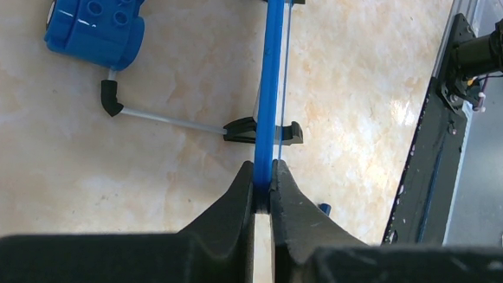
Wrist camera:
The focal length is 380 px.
The studded blue plastic block at <96, 28> — how far ahead of the fingertips along the approach axis (centimetres)?
About 11.5 cm.
Is the studded blue plastic block at <96, 28> left or right of the gripper, and by how much (centimetres)?
Left: 10.6 cm.
